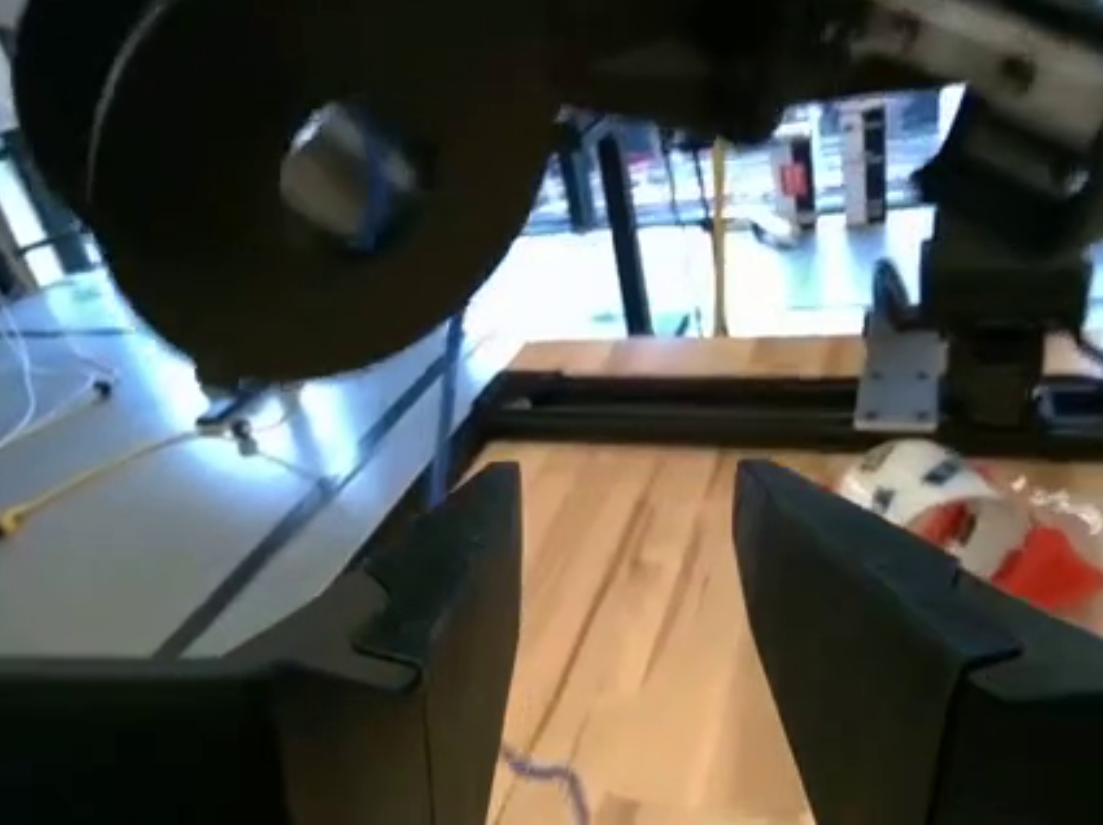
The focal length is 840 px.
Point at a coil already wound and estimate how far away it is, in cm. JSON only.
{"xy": [359, 11], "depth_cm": 9.8}
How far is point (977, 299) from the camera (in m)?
0.484
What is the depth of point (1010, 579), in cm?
39.8
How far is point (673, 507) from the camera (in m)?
0.553
